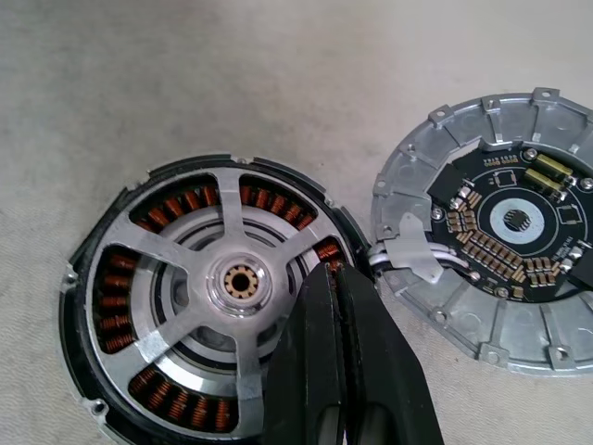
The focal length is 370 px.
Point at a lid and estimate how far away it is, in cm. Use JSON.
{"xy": [483, 194], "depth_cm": 12.0}
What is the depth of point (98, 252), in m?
0.10
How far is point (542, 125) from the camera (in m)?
0.12
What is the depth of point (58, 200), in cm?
13.1
